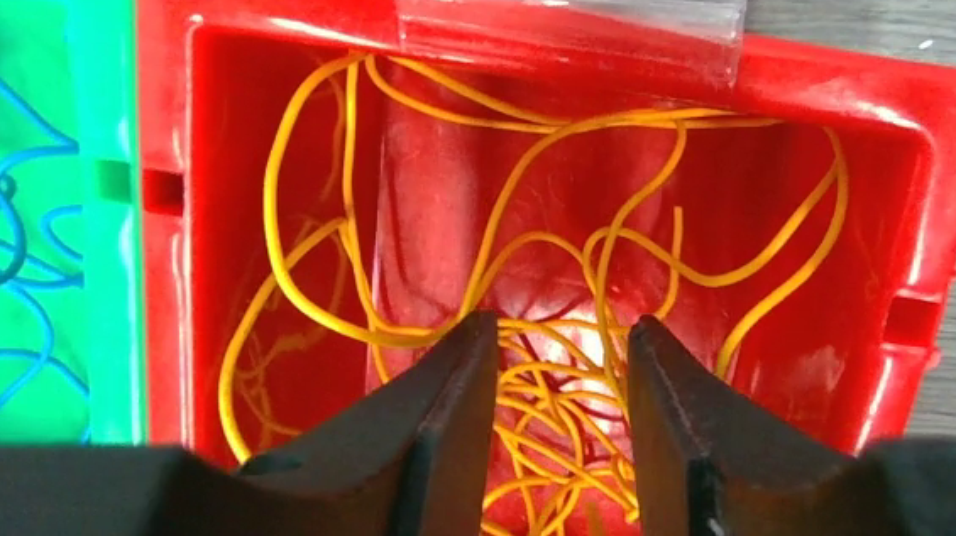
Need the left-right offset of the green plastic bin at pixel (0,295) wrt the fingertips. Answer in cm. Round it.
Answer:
Left: 16 cm
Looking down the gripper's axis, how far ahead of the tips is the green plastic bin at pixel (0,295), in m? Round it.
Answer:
0.04 m
